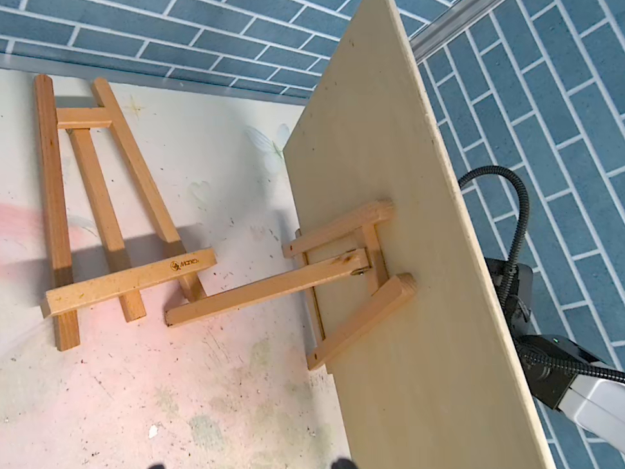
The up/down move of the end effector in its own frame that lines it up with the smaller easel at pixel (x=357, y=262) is 14cm down.
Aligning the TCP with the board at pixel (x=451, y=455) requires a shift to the right.
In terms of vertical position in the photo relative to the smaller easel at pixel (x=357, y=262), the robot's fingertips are further down.
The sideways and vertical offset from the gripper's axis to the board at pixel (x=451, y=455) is 16cm right and 23cm down.
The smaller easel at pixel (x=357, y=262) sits 34cm from the gripper's fingertips.
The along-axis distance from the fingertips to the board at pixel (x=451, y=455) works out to 17cm.
